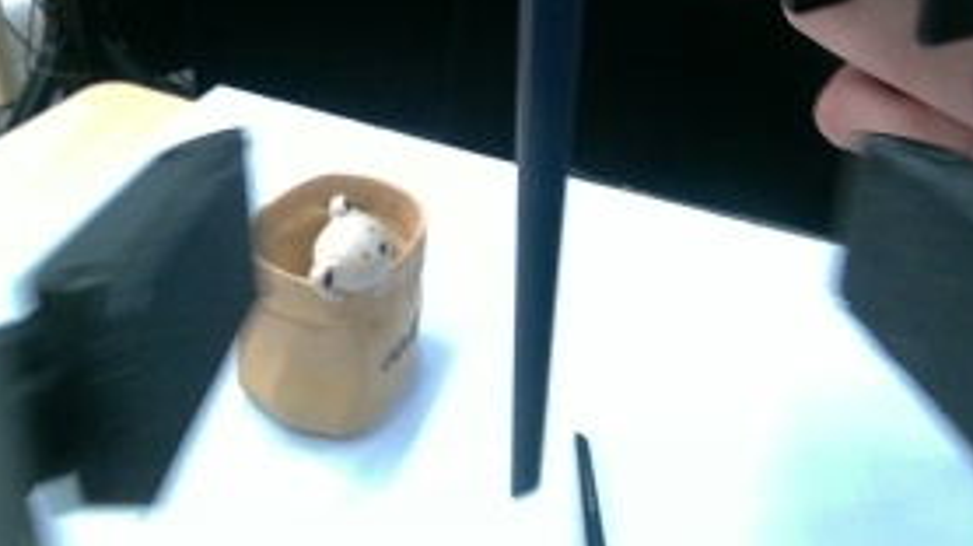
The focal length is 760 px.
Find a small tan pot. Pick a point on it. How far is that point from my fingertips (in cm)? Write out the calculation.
Where the fingertips would meet: at (539, 174), depth ≈ 11.2 cm
Small tan pot: at (334, 302), depth ≈ 27.4 cm
Ahead = object depth - fingertip depth = 27.4 - 11.2 = 16.2 cm
Right of the fingertips ≈ -6.0 cm
Down from the fingertips ≈ 4.9 cm
Distance = √(ahead² + right² + down²) = √(16.2² + (-6.0)² + 4.9²) = 18.0 cm
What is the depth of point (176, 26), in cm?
134.0
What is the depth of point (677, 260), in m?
0.429
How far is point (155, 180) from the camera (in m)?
0.083
